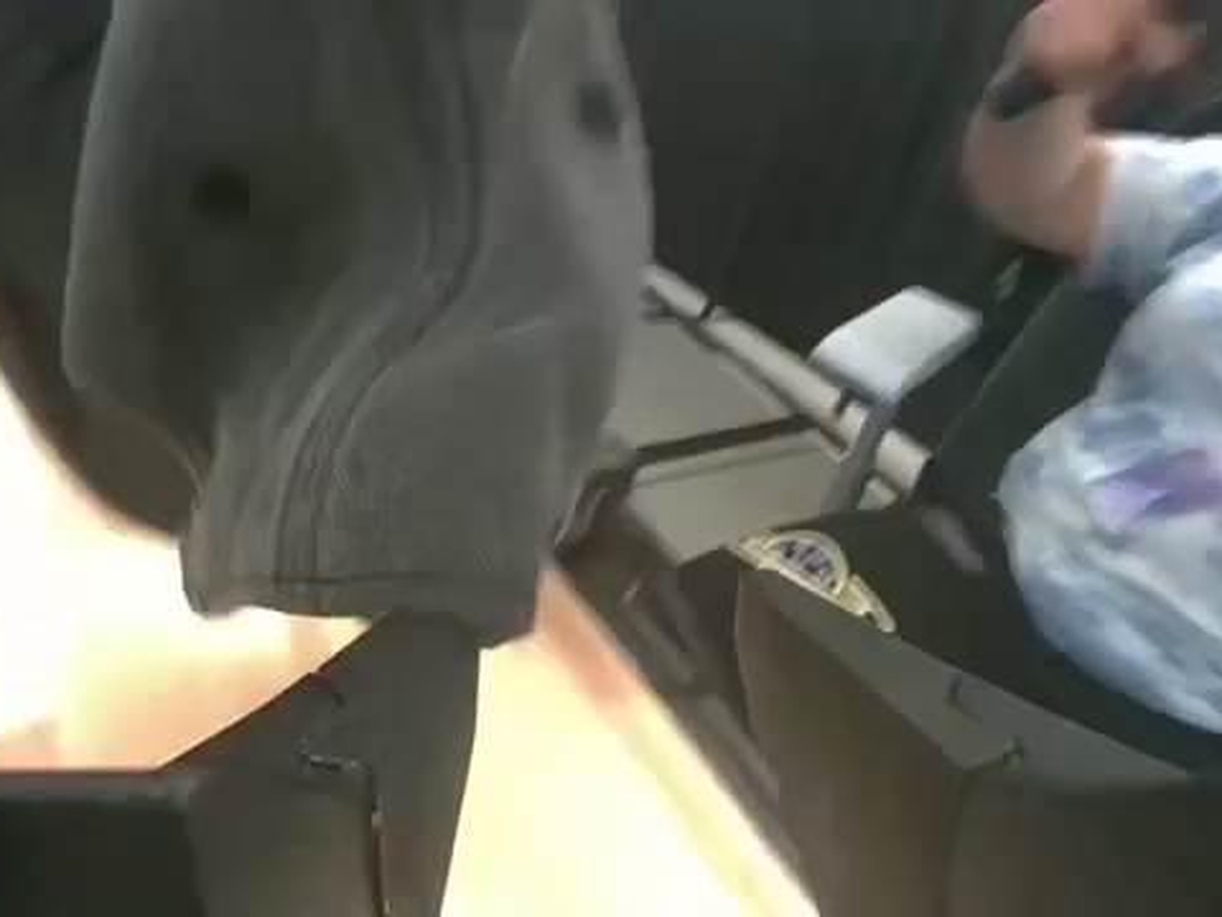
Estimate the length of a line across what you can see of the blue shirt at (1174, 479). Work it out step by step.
True size ≈ 48.2 cm
Edges: (1174, 141), (1174, 714)
Size in pixels = 714 - 141 = 573 px
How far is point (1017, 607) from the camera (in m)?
0.711
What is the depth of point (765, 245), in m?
2.245
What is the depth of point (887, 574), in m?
0.738
